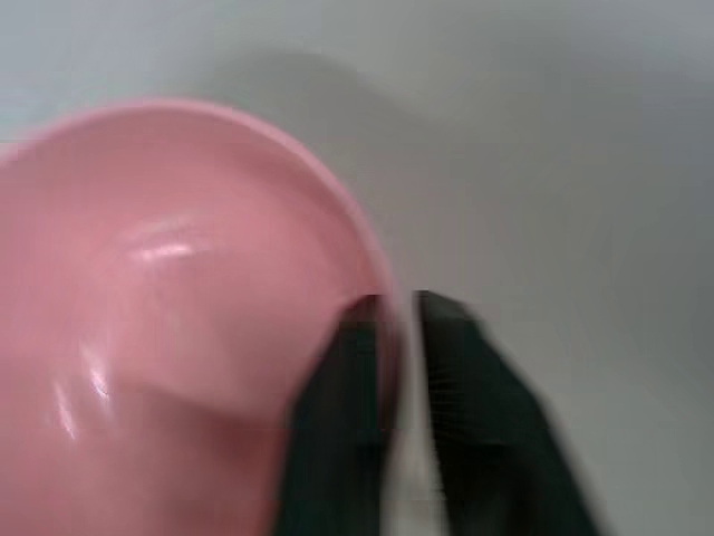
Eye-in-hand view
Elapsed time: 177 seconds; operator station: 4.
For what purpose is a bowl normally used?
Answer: Holding food
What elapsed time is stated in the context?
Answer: The stated elapsed time is 177 seconds.
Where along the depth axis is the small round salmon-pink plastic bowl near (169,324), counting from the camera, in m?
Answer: 0.139 m
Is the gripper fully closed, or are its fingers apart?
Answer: Slightly open, fingers apart
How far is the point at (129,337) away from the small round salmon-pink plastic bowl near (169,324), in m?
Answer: 0.014 m
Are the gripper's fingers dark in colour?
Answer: Yes, the gripper's fingers are dark in colour.
